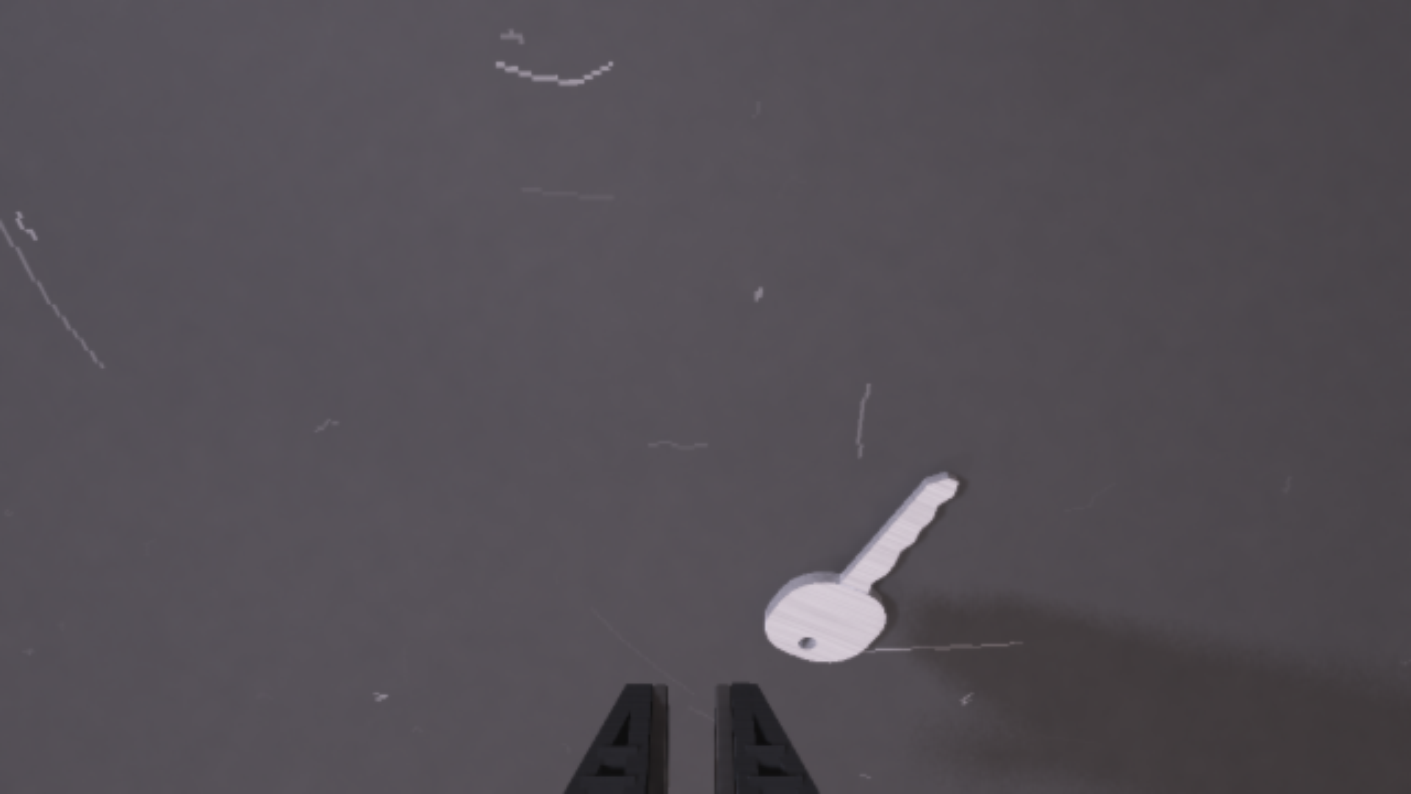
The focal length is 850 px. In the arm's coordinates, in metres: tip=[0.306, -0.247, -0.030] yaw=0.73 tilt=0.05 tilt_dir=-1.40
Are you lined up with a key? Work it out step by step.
Key: at (849, 598)
Spot straight below the gripper: (698, 504)
Gap right in the picture: about 0.030 m
Gap up in the picture: about -0.022 m
Picture right, in the arm's axes = (cos(yaw), sin(yaw)) = (cos(0.73), sin(0.73)) = (0.745, 0.667)
Picture up, in the arm's axes = (-sin(yaw), cos(yaw)) = (-0.667, 0.745)
Move = gap right * picture right + gap up * picture up = 0.030 * (0.745, 0.667) + (-0.022) * (-0.667, 0.745) = (0.037, 0.004) m
New position = tip + move = (0.306, -0.247) + (0.037, 0.004) = (0.343, -0.243) m
Length of the move = sqrt(0.037^2 + 0.004^2) = 0.037 m
Lined up (within 0.02 m)? 0.037 >= 0.02, so no
